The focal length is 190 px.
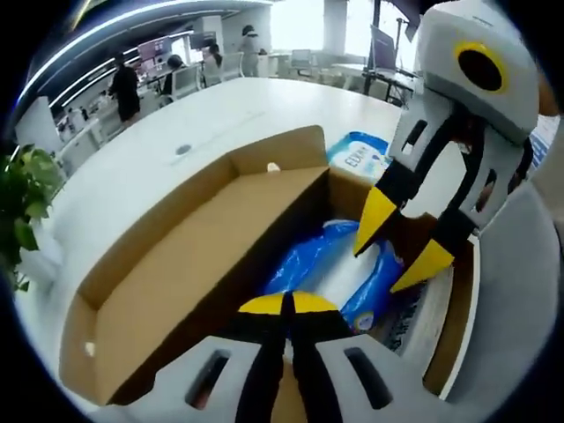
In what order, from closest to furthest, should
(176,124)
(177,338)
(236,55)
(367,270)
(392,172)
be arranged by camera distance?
(177,338), (392,172), (367,270), (176,124), (236,55)

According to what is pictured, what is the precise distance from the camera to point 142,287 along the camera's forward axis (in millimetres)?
116

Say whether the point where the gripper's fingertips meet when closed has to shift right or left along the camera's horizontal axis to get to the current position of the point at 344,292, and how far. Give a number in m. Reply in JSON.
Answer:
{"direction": "right", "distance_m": 0.042}

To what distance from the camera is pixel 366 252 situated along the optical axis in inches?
5.28

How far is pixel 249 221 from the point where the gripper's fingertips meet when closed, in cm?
4.9

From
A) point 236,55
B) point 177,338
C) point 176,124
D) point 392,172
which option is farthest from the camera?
point 236,55

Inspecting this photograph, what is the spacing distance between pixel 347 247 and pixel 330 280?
3.1 centimetres

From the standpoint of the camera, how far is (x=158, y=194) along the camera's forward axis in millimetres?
260

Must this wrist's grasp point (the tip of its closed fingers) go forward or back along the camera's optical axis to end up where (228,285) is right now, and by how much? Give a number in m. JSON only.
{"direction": "back", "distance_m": 0.027}

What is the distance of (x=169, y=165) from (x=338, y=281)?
0.363 metres

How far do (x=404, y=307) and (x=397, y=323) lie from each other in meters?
0.017

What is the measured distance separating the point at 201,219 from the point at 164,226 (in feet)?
0.202

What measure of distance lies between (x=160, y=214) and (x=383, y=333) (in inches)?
10.64

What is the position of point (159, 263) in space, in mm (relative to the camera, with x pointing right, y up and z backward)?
(-122, -51, -140)

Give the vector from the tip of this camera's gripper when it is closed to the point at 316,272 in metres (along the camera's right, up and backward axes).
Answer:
(0.023, 0.004, -0.007)

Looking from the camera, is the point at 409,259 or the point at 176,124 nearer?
the point at 409,259

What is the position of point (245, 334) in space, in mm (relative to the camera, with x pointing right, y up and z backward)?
(-17, -50, -61)

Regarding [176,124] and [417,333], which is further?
[176,124]

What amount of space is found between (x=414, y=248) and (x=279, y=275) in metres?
0.123

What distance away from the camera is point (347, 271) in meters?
0.131

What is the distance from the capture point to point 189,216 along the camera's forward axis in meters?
0.210

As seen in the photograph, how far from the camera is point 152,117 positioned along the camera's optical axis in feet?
1.851

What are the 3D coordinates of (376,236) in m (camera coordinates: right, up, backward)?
(0.058, -0.018, -0.113)

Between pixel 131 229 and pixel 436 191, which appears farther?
pixel 436 191

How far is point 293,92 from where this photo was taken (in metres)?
0.604

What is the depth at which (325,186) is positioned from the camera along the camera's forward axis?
0.156 meters

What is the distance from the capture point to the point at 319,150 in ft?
0.517
